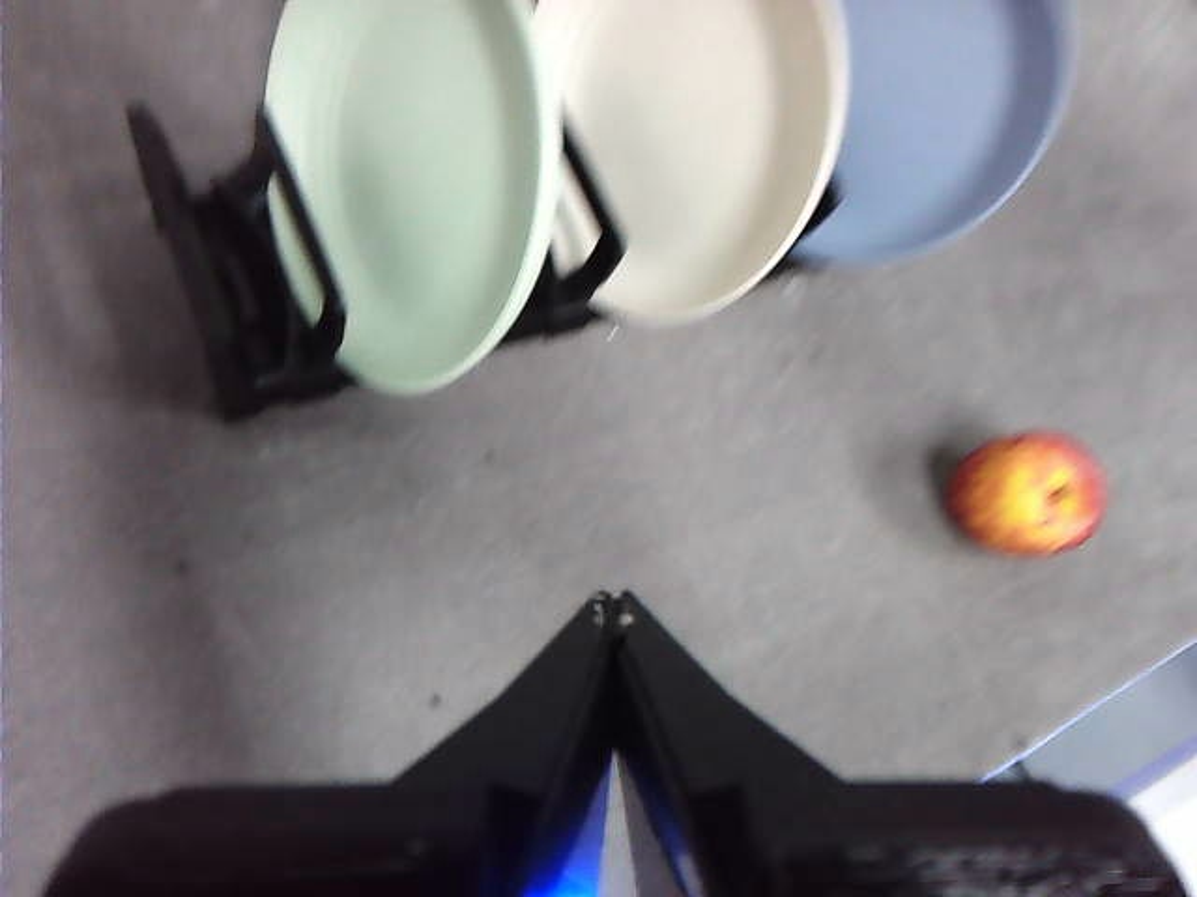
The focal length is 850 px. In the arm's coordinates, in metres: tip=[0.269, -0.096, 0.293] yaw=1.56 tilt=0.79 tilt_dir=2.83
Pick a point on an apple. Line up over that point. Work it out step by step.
Apple: at (1027, 494)
Spot straight below the gripper: (433, 749)
Gap right in the image ≈ 0.298 m
Gap up in the image ≈ 0.127 m
Image right, in the arm's axes = (cos(yaw), sin(yaw)) = (cos(1.56), sin(1.56)) = (0.011, 1.000)
Image up, in the arm's axes = (-sin(yaw), cos(yaw)) = (-1.000, 0.011)
Move = gap right × image right + gap up × image up = 0.298 × (0.011, 1.000) + 0.127 × (-1.000, 0.011) = (-0.124, 0.299) m
Target = tip + move = (0.269, -0.096) + (-0.124, 0.299) = (0.145, 0.203) m
Length of the move = √((-0.124)² + 0.299²) = 0.324 m
Lined up before moving (within 0.02 m)? 0.324 ≥ 0.02, so no
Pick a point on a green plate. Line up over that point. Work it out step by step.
Green plate: at (408, 184)
Spot straight below the gripper: (433, 749)
Gap right in the image ≈ -0.036 m
Gap up in the image ≈ 0.233 m
Image right, in the arm's axes = (cos(yaw), sin(yaw)) = (cos(1.56), sin(1.56)) = (0.011, 1.000)
Image up, in the arm's axes = (-sin(yaw), cos(yaw)) = (-1.000, 0.011)
Move = gap right × image right + gap up × image up = -0.036 × (0.011, 1.000) + 0.233 × (-1.000, 0.011) = (-0.233, -0.033) m
Target = tip + move = (0.269, -0.096) + (-0.233, -0.033) = (0.036, -0.129) m
Length of the move = √((-0.233)² + (-0.033)²) = 0.235 m
Lined up before moving (within 0.02 m)? 0.235 ≥ 0.02, so no
